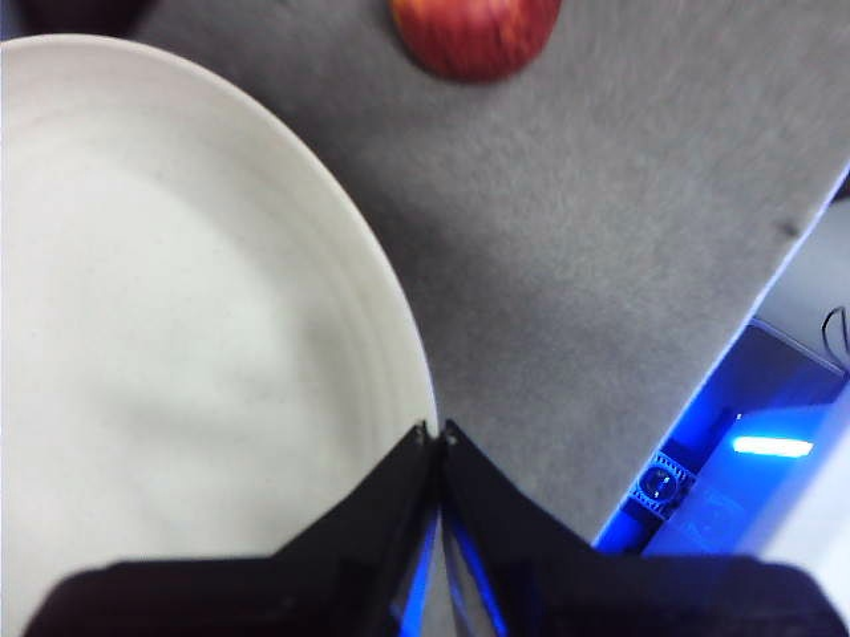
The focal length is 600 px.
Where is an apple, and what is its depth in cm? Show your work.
Position in the image: (476, 29)
Opposite edges: (401, 41), (546, 41)
Apparent span = 546 - 401 = 145 px
Physical span ~ 5.9 cm
Distance = focal length * physical span / apparent span = 600 * 5.9 / 145 = 24.4 cm
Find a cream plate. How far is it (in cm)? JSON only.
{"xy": [174, 305], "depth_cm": 16.2}
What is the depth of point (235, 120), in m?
0.136
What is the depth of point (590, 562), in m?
0.057
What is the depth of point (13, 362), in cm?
17.1
